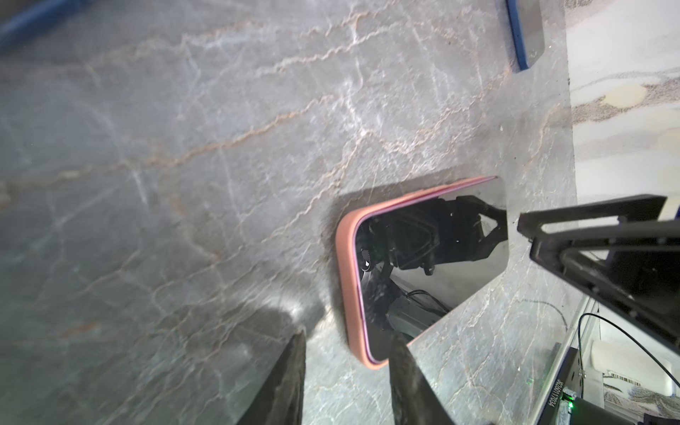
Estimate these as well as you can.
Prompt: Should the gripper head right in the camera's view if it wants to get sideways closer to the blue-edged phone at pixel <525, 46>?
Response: yes

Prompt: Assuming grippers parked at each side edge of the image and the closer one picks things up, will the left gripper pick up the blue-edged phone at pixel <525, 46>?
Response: no

